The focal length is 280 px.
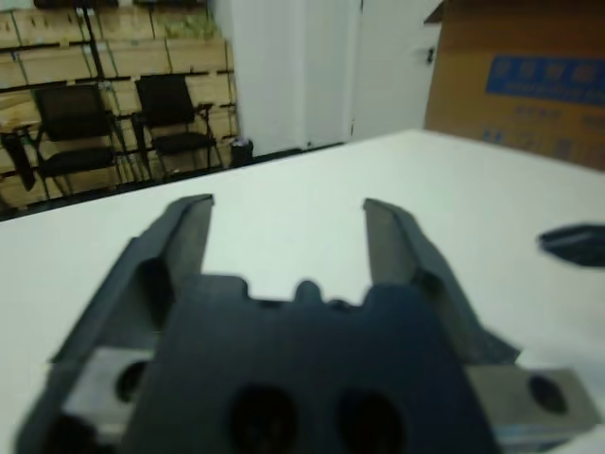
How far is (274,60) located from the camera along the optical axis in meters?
2.75

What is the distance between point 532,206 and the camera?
465 mm

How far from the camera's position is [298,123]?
10.246 feet

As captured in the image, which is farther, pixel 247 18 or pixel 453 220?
pixel 247 18

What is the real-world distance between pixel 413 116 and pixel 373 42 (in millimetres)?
873

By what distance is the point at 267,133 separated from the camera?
3033 mm

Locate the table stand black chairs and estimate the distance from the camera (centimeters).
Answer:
[170, 108], 239.5 centimeters

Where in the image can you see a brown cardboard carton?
[521, 76]

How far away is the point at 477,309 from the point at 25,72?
10.372ft

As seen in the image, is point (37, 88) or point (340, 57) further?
point (340, 57)

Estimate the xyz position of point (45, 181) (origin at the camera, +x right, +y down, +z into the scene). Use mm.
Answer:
(-1955, -385, 2218)

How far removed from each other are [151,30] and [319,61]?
161.2 cm

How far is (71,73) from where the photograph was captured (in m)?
2.23

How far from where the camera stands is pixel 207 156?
267.8 centimetres

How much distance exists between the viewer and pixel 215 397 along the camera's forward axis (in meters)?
0.04

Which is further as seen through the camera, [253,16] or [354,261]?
[253,16]

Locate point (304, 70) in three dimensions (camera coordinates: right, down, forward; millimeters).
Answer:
(170, -1648, 2895)

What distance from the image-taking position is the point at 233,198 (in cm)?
52.2

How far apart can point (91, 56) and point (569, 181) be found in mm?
3076
